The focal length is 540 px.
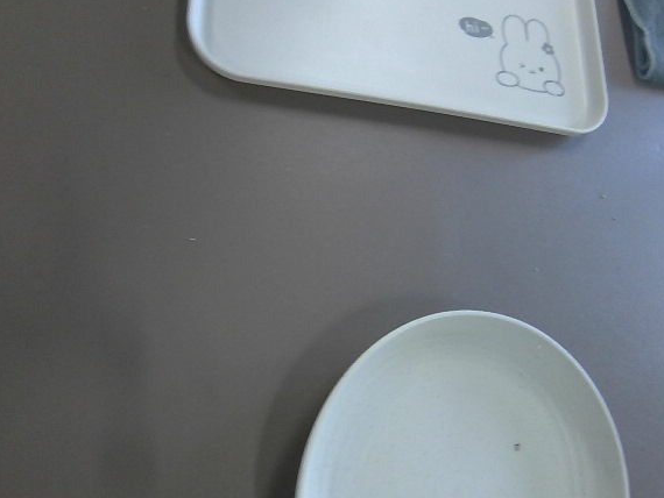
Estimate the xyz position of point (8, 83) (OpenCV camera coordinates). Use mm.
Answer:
(-170, -87, 285)

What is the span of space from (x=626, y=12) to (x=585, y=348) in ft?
0.968

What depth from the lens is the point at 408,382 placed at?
30.9 centimetres

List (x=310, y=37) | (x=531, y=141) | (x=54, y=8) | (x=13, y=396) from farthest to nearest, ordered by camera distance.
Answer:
(x=531, y=141)
(x=310, y=37)
(x=54, y=8)
(x=13, y=396)

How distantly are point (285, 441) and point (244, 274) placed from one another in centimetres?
9.3

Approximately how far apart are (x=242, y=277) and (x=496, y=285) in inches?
6.50

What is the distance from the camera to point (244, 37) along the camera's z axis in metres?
0.334

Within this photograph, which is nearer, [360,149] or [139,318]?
[139,318]

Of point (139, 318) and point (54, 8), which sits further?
point (54, 8)

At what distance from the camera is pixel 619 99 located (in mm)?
430

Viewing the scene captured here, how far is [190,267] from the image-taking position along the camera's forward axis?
0.958 ft

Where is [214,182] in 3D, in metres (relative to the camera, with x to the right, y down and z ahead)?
(-0.067, -0.038, 0.308)

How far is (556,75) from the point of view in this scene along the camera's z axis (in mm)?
411

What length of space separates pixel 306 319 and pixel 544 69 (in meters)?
0.267

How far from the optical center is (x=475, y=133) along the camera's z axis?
0.376 metres

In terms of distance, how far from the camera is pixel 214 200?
306mm

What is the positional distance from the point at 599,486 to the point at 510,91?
269 millimetres

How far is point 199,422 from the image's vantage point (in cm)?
27.4

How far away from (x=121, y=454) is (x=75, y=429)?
0.025 metres

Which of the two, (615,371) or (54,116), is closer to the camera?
(54,116)

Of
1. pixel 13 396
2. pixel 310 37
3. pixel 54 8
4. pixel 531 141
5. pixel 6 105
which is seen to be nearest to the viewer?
pixel 13 396

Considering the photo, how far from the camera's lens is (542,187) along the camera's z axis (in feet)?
1.257

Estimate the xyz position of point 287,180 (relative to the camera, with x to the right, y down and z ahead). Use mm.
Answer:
(-27, -41, 323)
